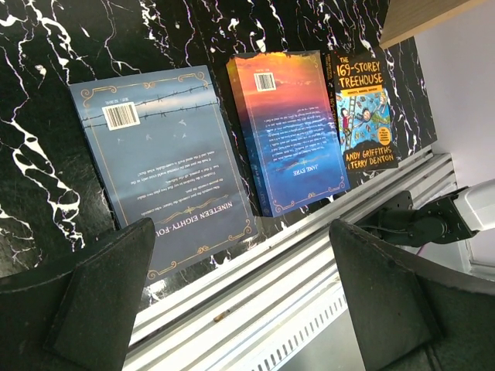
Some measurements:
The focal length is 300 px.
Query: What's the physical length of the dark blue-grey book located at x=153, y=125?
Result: around 0.207 meters
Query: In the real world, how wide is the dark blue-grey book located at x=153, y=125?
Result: around 0.143 meters
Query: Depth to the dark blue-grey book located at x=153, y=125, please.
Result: around 0.315 meters
